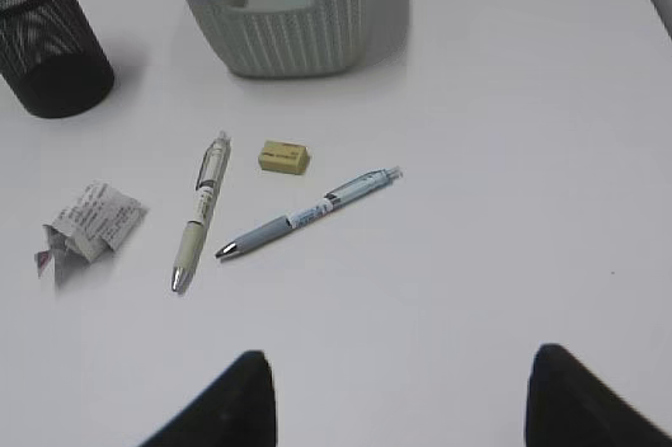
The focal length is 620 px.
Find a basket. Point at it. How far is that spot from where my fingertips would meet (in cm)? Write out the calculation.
Where the fingertips would meet: pixel (402, 396), depth ≈ 12.1 cm
Basket: pixel (267, 29), depth ≈ 47.7 cm
Ahead = object depth - fingertip depth = 47.7 - 12.1 = 35.6 cm
Right of the fingertips ≈ -10.6 cm
Down from the fingertips ≈ -20.5 cm
Distance = √(ahead² + right² + down²) = √(35.6² + (-10.6)² + (-20.5)²) = 42.4 cm
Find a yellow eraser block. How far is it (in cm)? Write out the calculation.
Position in the image: (277, 156)
Edge pixels: (261, 154), (309, 161)
Size in the image = √((309 - 261)² + (161 - 154)²) = 49 px
True size ≈ 3.5 cm
Depth = focal length × true size / size in the image = 620 × 3.5 / 49 = 44.3 cm
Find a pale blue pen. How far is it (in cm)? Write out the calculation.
Position in the image: (376, 180)
Edge pixels: (218, 257), (399, 169)
Size in the image = √((399 - 218)² + (257 - 169)²) = 201 px
True size ≈ 14.3 cm
Depth = focal length × true size / size in the image = 620 × 14.3 / 201 = 44.1 cm
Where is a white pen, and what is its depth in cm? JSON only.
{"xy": [216, 159], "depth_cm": 46.6}
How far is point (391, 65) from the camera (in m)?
0.532
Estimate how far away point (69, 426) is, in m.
0.360
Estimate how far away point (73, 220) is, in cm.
39.5
